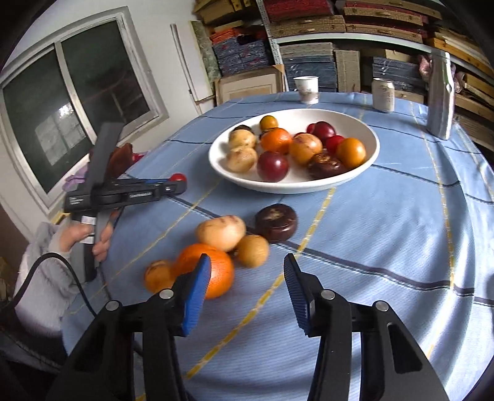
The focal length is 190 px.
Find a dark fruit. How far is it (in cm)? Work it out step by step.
Position in the image: (271, 164)
Edge pixels: (257, 164), (288, 169)
Size in pixels = √((288 - 257)² + (169 - 164)²) = 31 px
True size ≈ 3.6 cm
Depth = focal length × true size / size in pixels = 190 × 3.6 / 31 = 22.1 cm
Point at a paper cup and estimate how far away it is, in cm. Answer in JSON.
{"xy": [307, 85], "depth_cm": 43.8}
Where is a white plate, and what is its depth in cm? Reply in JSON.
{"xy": [294, 120], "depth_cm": 34.3}
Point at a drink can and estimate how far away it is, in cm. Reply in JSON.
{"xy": [383, 88], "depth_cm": 31.1}
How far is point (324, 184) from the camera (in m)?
0.172
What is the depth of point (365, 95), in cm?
44.6
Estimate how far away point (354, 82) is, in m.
0.946
